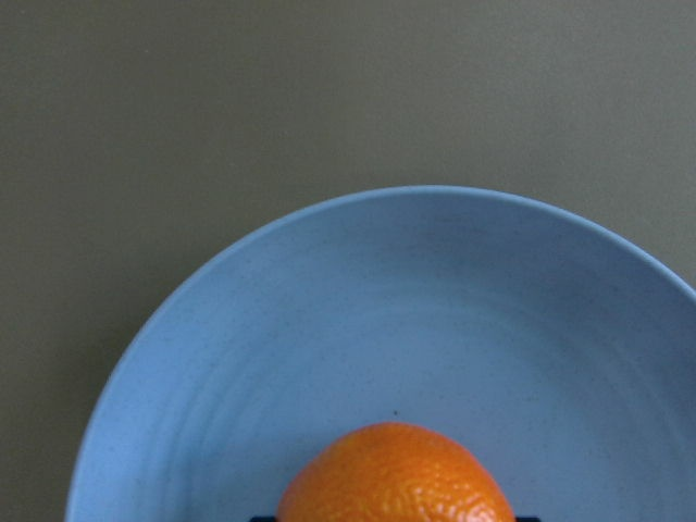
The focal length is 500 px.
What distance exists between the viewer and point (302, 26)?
7.91 inches

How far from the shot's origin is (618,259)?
0.517 ft

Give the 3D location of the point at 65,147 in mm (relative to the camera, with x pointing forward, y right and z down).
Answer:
(202, -114, -45)

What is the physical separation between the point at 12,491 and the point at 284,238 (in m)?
0.143

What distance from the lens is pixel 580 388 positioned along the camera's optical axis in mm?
175

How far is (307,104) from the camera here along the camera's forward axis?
197 millimetres

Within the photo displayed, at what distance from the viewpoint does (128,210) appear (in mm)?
197

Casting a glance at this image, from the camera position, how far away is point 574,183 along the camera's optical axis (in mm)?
187

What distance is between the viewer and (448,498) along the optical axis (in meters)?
0.127

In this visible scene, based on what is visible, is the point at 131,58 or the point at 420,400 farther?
the point at 131,58

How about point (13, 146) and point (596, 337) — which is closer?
point (596, 337)

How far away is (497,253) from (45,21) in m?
0.206

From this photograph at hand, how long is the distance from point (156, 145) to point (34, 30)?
0.075m

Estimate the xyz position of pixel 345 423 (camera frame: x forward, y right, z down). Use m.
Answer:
(0.181, -0.001, 0.059)

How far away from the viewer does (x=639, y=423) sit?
0.555ft

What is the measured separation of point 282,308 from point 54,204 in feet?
0.339

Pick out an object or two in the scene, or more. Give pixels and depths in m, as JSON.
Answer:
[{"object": "plate", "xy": [381, 283], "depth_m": 0.180}, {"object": "orange", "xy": [397, 480], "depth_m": 0.128}]
